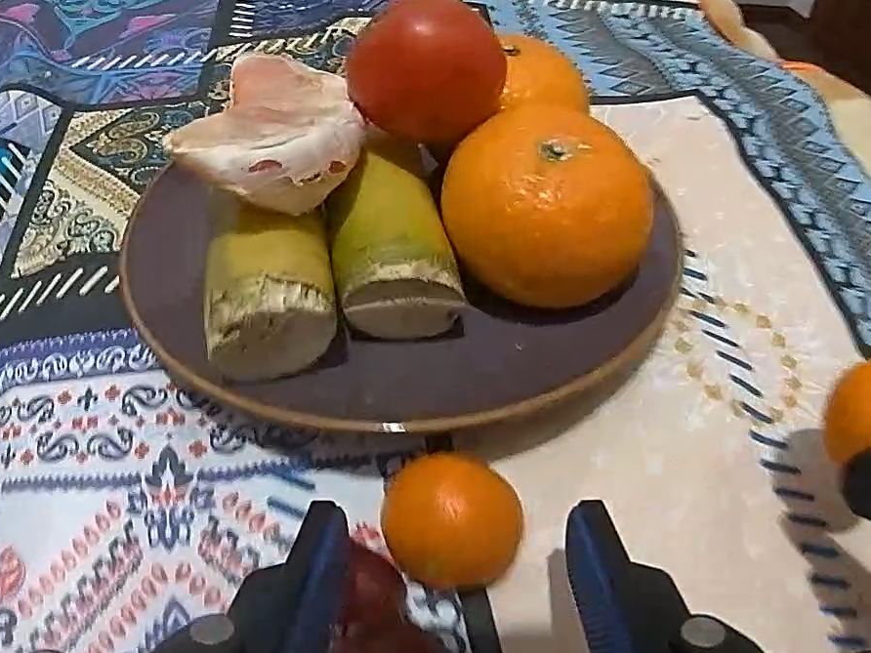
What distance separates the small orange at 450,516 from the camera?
129 mm.
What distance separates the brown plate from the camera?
169 mm.
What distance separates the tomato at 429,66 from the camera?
155 mm.
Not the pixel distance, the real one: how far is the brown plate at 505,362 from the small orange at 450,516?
54 mm.
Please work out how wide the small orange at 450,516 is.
32 mm.
